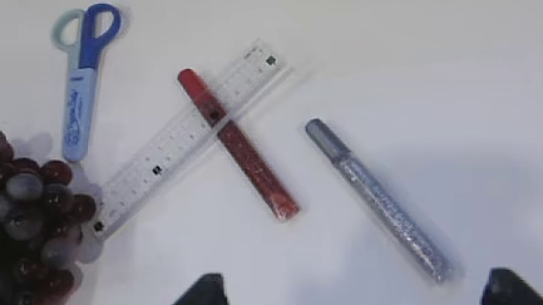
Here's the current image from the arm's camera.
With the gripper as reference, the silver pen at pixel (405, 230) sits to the right.
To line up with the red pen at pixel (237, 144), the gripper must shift left.
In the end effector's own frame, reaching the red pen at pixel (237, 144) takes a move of 2.6 inches left, 3.0 inches down and 10.0 inches forward.
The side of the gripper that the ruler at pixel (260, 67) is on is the left.
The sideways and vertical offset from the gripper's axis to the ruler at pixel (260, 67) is 2.1 inches left and 1.4 inches down.
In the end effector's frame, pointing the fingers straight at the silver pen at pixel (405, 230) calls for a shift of 1.3 inches right and 4.2 inches down.
